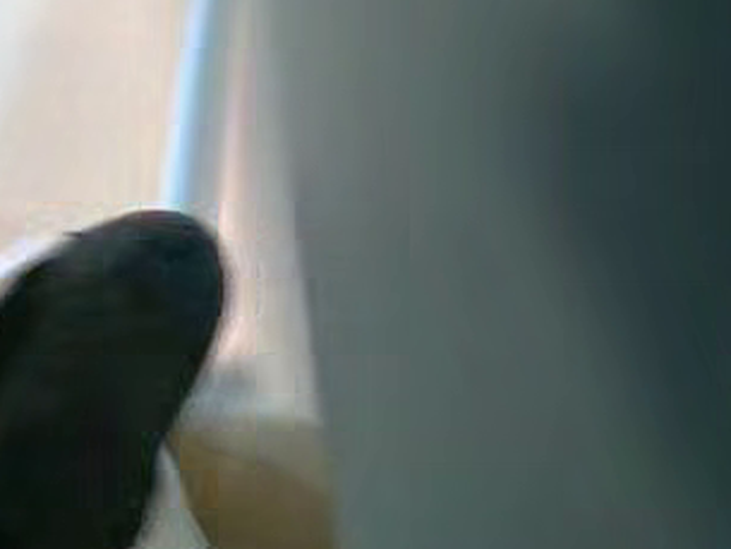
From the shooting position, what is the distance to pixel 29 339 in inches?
2.96

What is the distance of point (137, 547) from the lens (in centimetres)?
7.9

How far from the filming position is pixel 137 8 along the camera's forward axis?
229 mm

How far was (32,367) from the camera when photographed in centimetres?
7.3

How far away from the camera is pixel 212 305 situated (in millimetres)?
97

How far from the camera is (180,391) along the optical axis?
0.087 metres

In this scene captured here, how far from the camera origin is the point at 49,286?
84 millimetres

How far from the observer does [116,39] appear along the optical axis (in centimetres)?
22.2
